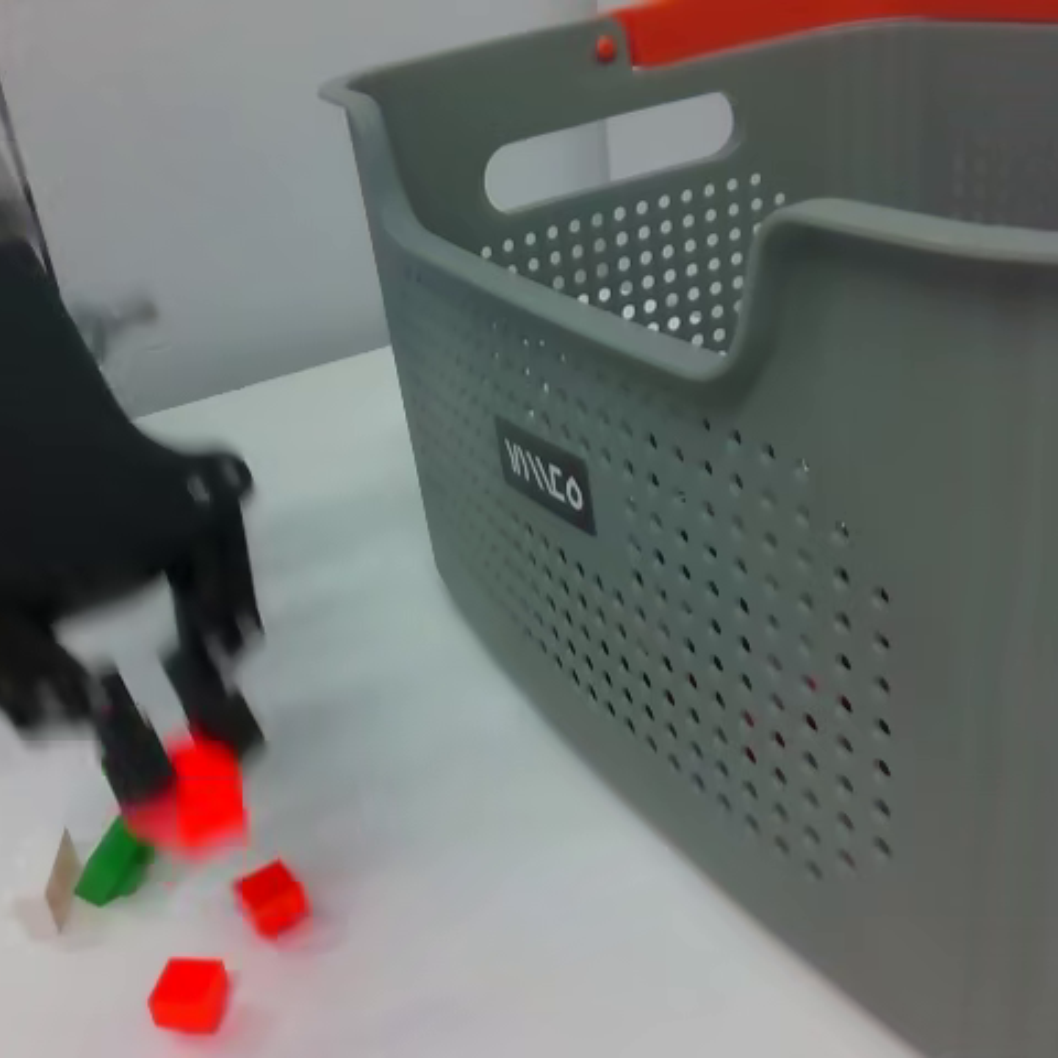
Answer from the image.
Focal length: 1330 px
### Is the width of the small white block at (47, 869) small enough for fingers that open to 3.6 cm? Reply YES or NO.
YES.

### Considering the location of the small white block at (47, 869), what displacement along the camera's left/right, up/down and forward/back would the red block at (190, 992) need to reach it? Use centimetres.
Left: 5.2 cm / up: 1.8 cm / forward: 5.8 cm.

